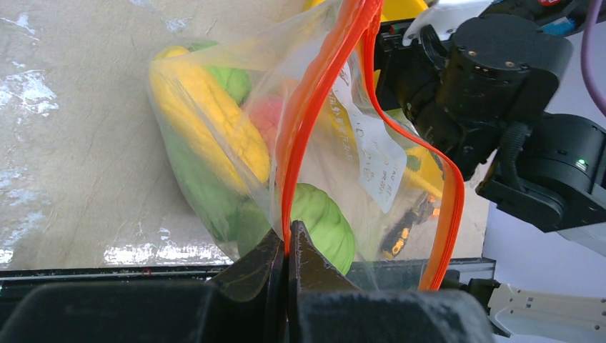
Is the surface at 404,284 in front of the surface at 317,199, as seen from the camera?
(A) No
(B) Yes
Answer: A
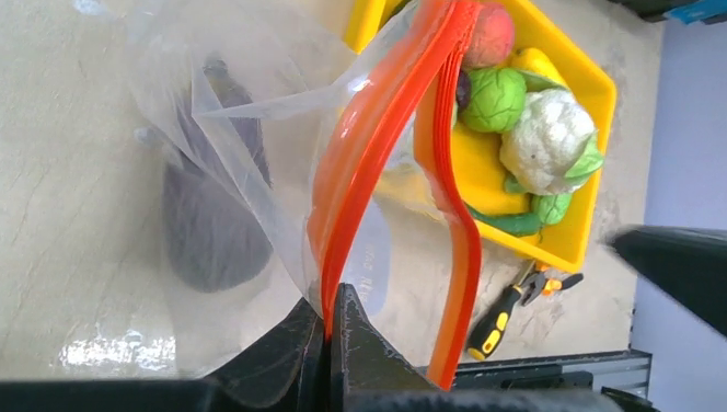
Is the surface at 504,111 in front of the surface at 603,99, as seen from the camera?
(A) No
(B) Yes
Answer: B
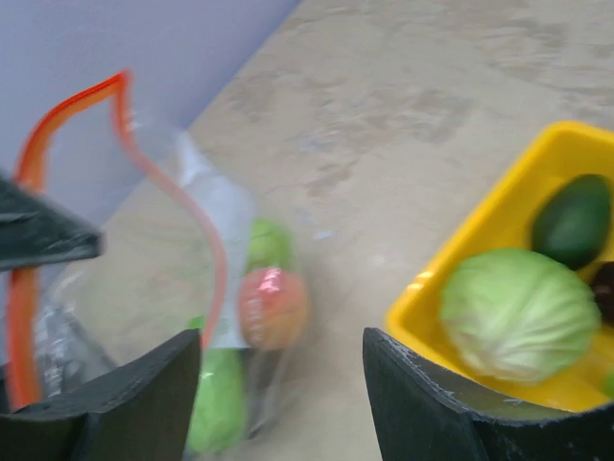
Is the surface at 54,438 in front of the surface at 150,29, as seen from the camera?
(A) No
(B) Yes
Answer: B
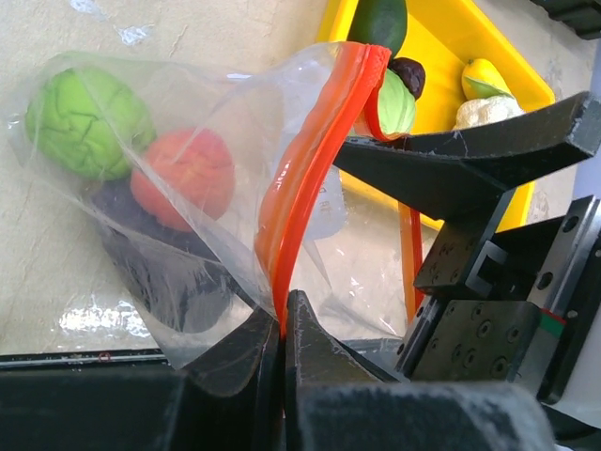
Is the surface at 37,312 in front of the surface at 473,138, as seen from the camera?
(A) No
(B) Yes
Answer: A
